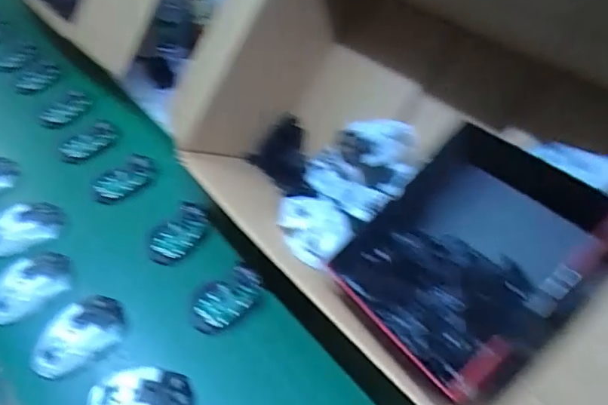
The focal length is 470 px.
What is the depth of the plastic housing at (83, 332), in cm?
59.4
